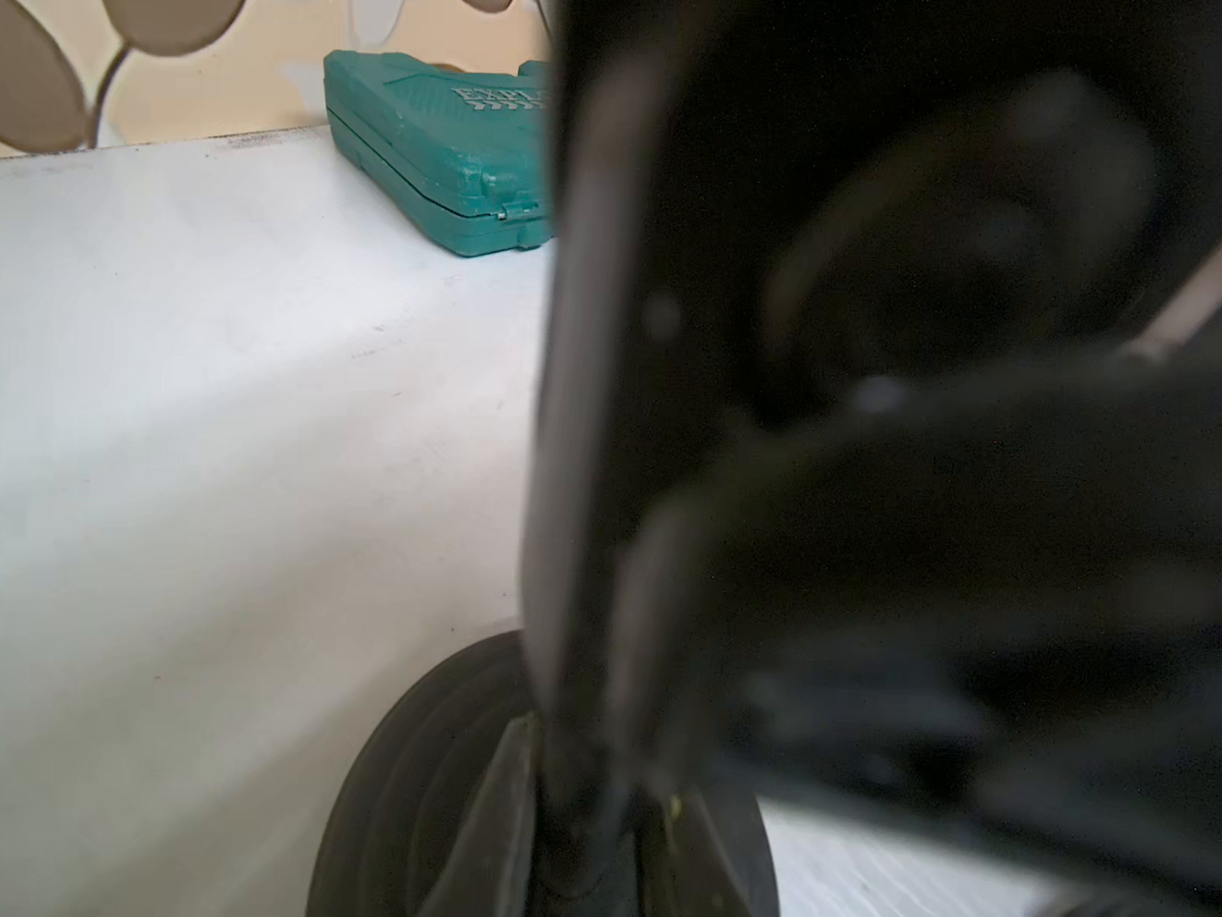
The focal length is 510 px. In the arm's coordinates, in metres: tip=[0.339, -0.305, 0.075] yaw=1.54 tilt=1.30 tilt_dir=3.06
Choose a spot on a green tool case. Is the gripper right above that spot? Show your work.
Green tool case: pixel (441, 131)
Where the gripper would land: (544, 836)
Error right in the image ~ -0.091 m
Error up in the image ~ 0.305 m
Image right, in the arm's axes = (cos(yaw), sin(yaw)) = (cos(1.54), sin(1.54)) = (0.031, 1.000)
Image up, in the arm's axes = (-sin(yaw), cos(yaw)) = (-1.000, 0.031)
Move = error right * image right + error up * image up = -0.091 * (0.031, 1.000) + 0.305 * (-1.000, 0.031) = (-0.308, -0.082) m
Target = tip + move = (0.339, -0.305) + (-0.308, -0.082) = (0.031, -0.387) m
Length of the move = sqrt((-0.308)**2 + (-0.082)**2) = 0.319 m
Lined up (within 0.02 m)? 0.319 >= 0.02, so no
